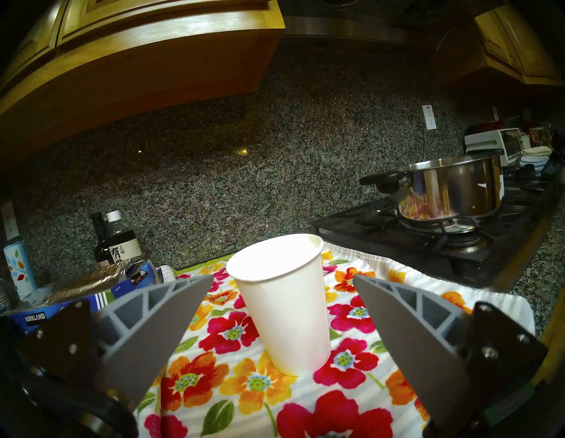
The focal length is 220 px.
The steel pot at (449, 189) lies at roughly 277 mm from the camera.
Point (487, 159) sits 239 mm from the camera.
Point (403, 65) is more remote from the camera than point (284, 331) by 638 mm.
